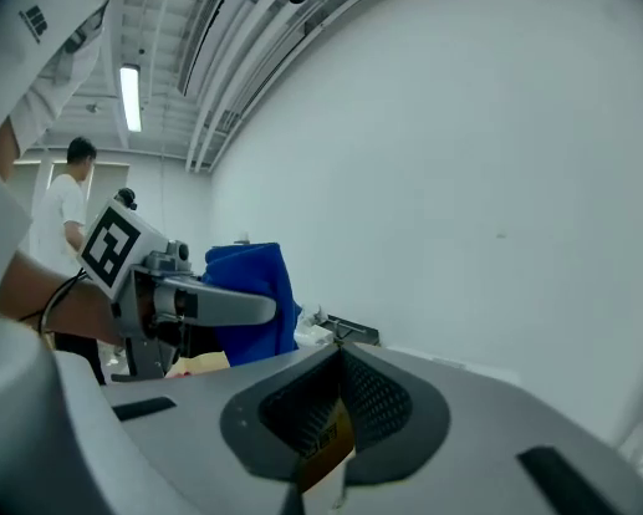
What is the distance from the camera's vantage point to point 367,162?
712 mm

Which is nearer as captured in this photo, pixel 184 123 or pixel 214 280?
pixel 214 280

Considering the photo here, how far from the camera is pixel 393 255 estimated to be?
646mm

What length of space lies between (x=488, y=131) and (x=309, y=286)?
40.01 inches

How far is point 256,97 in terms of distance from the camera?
1.45 m

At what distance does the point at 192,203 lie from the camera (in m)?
3.07

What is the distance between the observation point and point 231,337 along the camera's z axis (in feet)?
0.55

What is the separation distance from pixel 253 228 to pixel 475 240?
1.56m

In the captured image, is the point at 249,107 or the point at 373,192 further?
the point at 249,107

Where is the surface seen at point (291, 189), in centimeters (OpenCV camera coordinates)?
(-19.0, -42.3, 112.8)

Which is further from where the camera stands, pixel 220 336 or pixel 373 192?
pixel 373 192

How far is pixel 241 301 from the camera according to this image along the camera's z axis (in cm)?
15.2

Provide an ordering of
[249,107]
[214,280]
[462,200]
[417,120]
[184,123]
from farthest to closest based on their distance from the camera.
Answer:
1. [184,123]
2. [249,107]
3. [417,120]
4. [462,200]
5. [214,280]

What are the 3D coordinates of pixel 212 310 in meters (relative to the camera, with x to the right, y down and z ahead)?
(-0.092, 0.044, 0.144)

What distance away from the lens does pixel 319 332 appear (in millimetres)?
734

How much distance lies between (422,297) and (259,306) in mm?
571

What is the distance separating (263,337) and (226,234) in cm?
234.9

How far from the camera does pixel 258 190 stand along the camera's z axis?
151.1cm

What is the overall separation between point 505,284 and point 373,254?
0.46 m

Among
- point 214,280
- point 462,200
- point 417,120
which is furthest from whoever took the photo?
point 417,120

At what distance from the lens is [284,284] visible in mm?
177

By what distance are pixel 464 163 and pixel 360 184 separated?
1.343 ft

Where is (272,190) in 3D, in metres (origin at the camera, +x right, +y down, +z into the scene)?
(-0.360, -0.485, 1.314)
